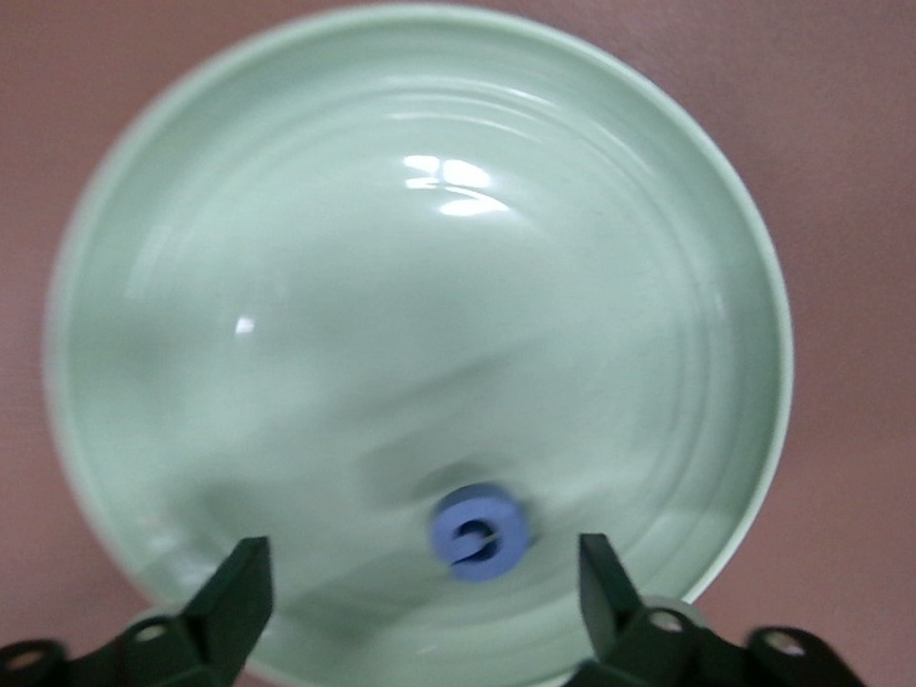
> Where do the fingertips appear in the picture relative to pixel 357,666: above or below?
above
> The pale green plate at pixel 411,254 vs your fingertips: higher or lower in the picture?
higher
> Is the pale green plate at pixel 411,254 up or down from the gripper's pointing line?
up
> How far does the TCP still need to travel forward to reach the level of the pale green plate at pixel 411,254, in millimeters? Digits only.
6
